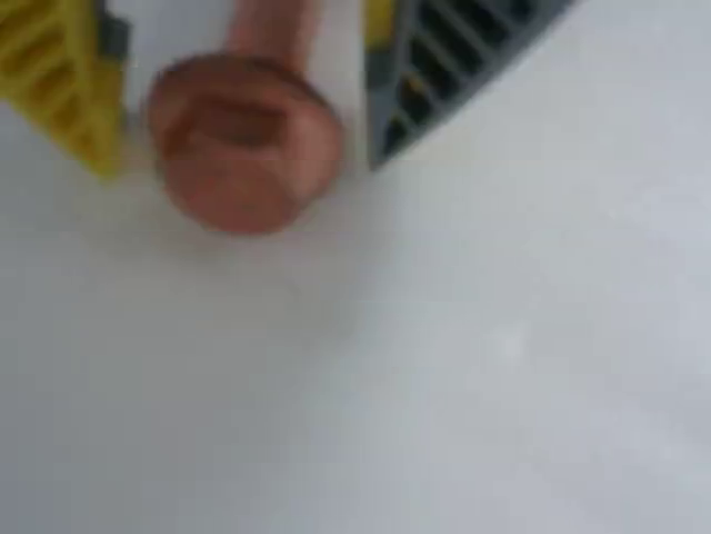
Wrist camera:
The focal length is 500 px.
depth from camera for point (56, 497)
156 mm

